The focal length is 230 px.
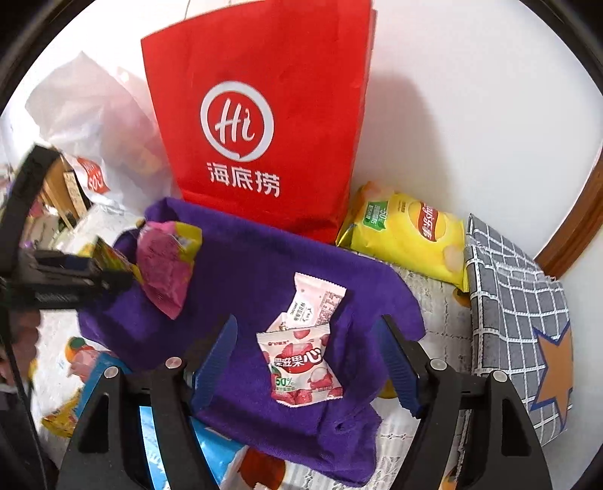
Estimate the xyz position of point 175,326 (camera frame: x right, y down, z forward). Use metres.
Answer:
(-0.140, 0.075, 0.213)

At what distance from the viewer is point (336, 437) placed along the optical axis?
14.1 cm

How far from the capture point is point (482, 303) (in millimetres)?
193

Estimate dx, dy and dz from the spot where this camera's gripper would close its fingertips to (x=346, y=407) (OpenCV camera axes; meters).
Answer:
(0.032, 0.085, 0.028)

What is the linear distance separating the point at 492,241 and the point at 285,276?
0.318 meters

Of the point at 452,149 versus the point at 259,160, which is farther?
the point at 452,149

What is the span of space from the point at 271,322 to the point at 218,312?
2.30 inches

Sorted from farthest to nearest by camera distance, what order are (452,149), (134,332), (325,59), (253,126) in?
(452,149), (134,332), (253,126), (325,59)

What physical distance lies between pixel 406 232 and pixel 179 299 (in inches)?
10.32

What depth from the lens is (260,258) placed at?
0.888ft

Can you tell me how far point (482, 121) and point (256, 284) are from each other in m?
0.362

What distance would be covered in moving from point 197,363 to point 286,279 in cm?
18.7

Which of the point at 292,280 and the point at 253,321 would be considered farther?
the point at 292,280

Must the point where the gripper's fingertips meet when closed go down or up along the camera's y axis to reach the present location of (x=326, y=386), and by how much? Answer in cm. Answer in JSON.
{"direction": "down", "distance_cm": 7.3}

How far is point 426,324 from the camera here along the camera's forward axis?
0.757ft

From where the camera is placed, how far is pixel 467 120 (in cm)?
21.1

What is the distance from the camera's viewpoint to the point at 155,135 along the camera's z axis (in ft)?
0.825

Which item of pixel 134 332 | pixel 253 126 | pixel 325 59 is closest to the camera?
pixel 325 59

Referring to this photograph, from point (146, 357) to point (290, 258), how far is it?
19.8cm

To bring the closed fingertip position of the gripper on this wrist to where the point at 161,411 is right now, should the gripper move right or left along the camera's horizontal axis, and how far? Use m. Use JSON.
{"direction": "left", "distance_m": 0.042}

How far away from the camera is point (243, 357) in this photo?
20.1 cm

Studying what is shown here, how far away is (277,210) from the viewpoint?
9.76 inches

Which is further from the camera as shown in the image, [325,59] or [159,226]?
[159,226]

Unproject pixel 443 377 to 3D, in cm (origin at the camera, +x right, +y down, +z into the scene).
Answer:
(4.7, 4.2, 6.2)

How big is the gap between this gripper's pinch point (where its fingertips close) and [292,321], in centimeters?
8.7

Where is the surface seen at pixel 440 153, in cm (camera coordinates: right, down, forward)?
(18.8, -14.4, 26.2)

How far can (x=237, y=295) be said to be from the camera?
242mm
